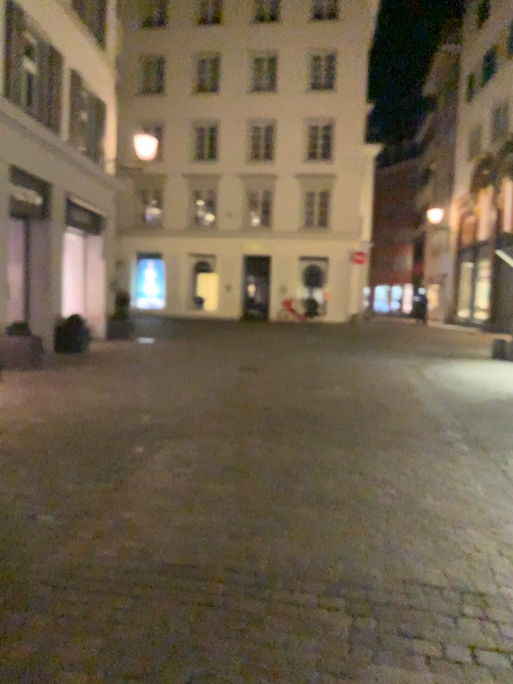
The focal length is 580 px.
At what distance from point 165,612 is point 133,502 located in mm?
1297

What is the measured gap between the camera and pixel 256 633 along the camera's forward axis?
2340 millimetres

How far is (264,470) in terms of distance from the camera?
14.4 feet

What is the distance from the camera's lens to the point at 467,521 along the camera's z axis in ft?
11.9

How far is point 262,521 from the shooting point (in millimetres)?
3453

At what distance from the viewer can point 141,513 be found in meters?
3.53

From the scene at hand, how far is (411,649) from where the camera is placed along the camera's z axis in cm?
231

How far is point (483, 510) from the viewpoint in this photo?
12.5ft

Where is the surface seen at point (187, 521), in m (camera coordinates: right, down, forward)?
(-0.41, 1.11, 3.43)

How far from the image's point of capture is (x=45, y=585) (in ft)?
8.79

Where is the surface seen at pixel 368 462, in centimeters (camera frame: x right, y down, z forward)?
(91, 103, 466)

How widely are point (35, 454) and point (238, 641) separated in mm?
2846

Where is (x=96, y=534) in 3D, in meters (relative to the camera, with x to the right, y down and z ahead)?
(-0.89, 1.11, 3.22)

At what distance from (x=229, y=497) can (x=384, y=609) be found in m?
1.47

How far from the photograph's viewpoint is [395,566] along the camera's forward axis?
2.96 metres
